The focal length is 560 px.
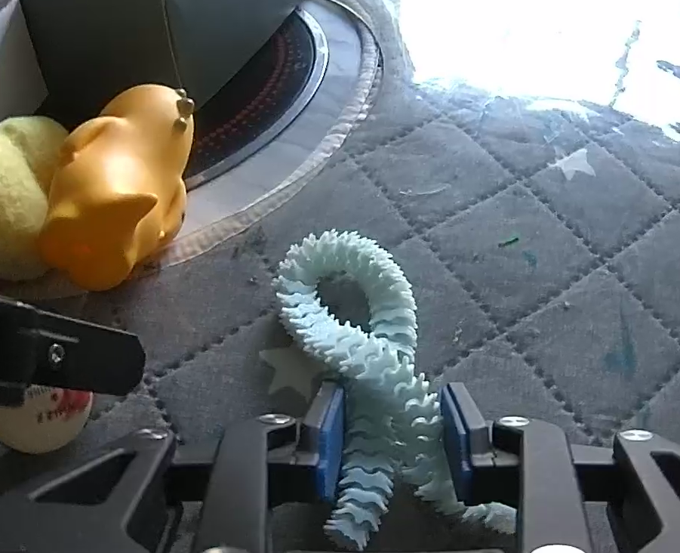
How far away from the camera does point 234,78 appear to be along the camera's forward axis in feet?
0.96

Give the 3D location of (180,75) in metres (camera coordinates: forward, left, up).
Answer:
(0.251, 0.078, 0.095)

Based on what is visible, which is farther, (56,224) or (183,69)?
(183,69)

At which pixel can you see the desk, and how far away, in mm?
(642,274), 198 mm

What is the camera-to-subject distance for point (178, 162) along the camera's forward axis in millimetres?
216

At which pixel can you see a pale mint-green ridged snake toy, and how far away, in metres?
(370, 342), 0.143 metres

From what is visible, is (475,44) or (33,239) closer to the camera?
(33,239)

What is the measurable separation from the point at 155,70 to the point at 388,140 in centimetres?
11.9

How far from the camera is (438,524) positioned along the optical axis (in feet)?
0.44

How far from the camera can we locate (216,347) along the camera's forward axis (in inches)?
7.39

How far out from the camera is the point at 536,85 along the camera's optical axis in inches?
10.81

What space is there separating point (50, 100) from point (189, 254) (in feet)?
0.53

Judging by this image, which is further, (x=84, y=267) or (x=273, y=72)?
(x=273, y=72)

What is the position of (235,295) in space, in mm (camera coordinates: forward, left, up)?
(200, 37, -7)

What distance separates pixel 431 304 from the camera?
0.19 meters

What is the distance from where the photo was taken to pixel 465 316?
191 millimetres

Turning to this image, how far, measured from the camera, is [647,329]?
0.18 meters

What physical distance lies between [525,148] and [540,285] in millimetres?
78

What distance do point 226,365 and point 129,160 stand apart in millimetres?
81
